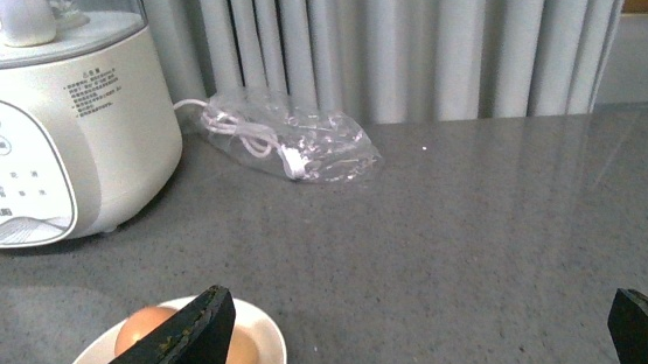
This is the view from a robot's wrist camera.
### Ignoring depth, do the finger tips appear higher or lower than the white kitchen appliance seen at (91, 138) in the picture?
Lower

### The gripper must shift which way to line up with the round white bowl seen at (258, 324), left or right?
Left

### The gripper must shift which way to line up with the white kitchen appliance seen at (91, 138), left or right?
Left

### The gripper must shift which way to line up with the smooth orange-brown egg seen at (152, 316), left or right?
Left

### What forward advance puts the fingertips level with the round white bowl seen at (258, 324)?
0.129 m

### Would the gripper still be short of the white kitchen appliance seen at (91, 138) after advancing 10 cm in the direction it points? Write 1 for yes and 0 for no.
1

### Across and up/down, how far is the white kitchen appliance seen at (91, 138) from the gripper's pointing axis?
Left 0.240 m; down 0.077 m

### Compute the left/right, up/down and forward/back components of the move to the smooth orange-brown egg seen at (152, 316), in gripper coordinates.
Left 0.117 m; down 0.094 m; forward 0.090 m

